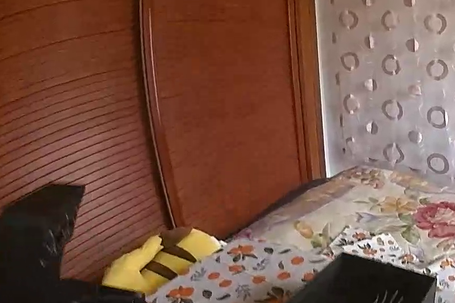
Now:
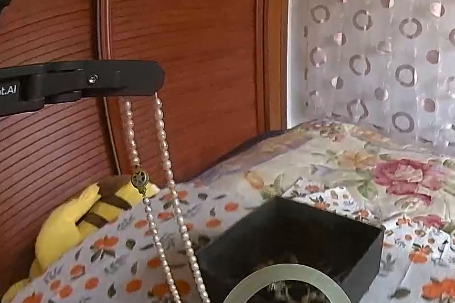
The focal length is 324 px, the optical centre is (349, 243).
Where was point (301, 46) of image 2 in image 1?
[334, 94]
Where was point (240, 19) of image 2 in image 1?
[278, 73]
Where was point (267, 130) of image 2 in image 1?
[310, 179]
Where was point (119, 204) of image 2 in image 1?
[182, 255]
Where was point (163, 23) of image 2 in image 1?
[207, 81]
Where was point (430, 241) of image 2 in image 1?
out of view
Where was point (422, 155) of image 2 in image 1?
out of view
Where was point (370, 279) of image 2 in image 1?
out of view
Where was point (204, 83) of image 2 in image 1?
[249, 137]
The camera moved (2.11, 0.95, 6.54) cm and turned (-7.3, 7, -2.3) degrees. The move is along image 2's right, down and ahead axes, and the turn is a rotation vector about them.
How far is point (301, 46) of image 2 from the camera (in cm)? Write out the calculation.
In image 1: (334, 94)
Lens distortion: too large to triangulate
Depth by eye: about 199.2 cm
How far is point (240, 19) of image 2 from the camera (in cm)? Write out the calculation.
In image 1: (278, 73)
Lens distortion: too large to triangulate
Depth by eye: about 98.5 cm
